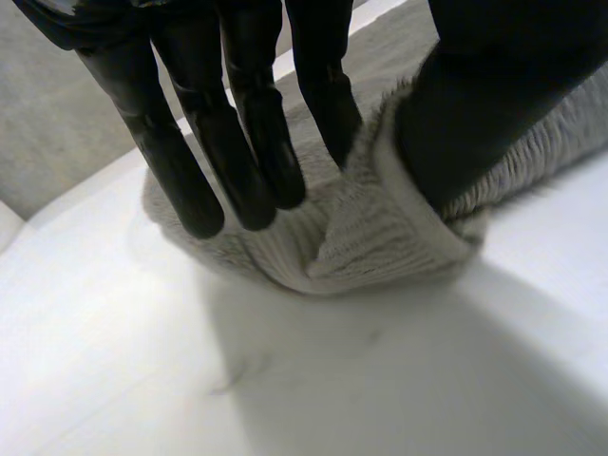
Input: depth from camera for the point at column 133, row 165
Report lengths in cm.
Output: Roughly 52.2 centimetres.
Input: Quick sanity check: the point at column 20, row 17 more than 70 centimetres out from the camera? True or false?
Output: False.
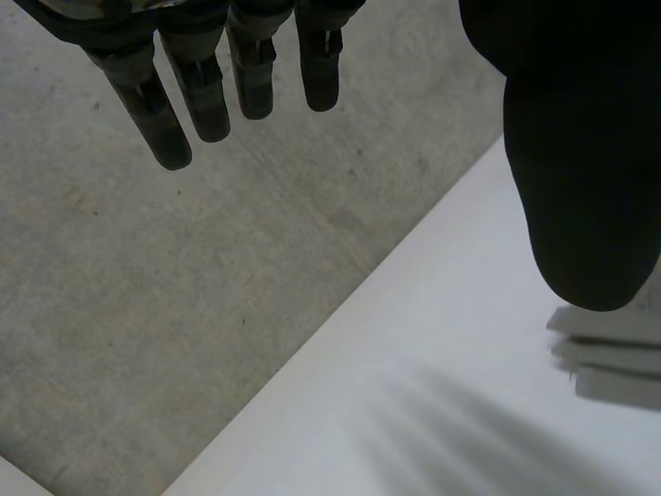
Input: depth from camera for the point at column 354, row 55
Report lengths in cm.
Output: Roughly 71.0 centimetres.
Input: Quick sanity check: the point at column 407, row 457 more than 73 centimetres out from the camera? True or false?
Output: False.
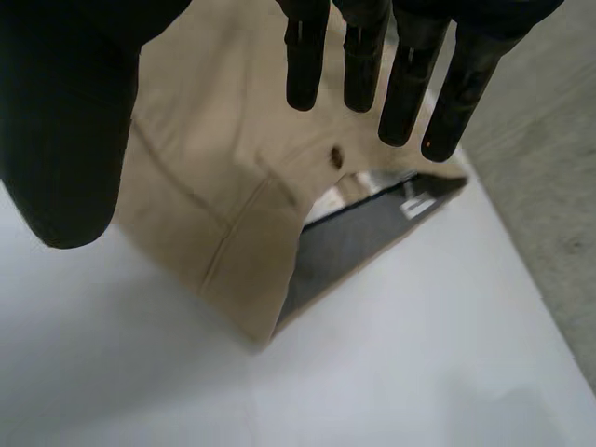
Input: depth from camera for the point at column 158, row 348
Report lengths in cm.
Output: Roughly 15.8 centimetres.
Input: Quick sanity check: the point at column 358, row 367 more than 10 centimetres out from the camera? True or false?
Output: True.
